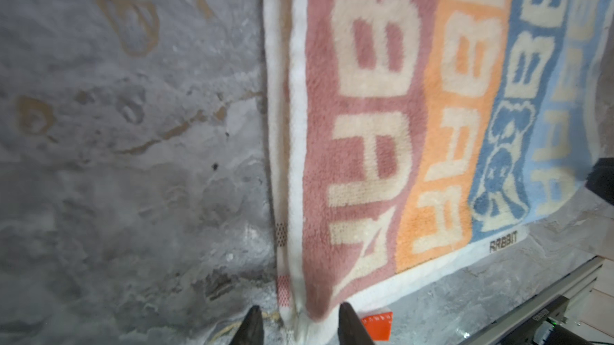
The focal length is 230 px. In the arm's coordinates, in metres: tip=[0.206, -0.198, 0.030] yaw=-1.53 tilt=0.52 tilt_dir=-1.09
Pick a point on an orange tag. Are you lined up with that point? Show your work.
Orange tag: at (377, 324)
Spot straight below the gripper: (285, 297)
Offset right in the picture: about 0.057 m
Offset up in the picture: about -0.035 m
Picture right, in the arm's axes = (cos(yaw), sin(yaw)) = (cos(-1.53), sin(-1.53)) = (0.041, -0.999)
Picture up, in the arm's axes = (-sin(yaw), cos(yaw)) = (0.999, 0.041)
Move = offset right * picture right + offset up * picture up = 0.057 * (0.041, -0.999) + (-0.035) * (0.999, 0.041) = (-0.033, -0.058) m
New position = tip + move = (0.206, -0.198) + (-0.033, -0.058) = (0.173, -0.256) m
Length of the move = sqrt((-0.033)^2 + (-0.058)^2) = 0.067 m
Lined up (within 0.02 m)? 0.067 >= 0.02, so no
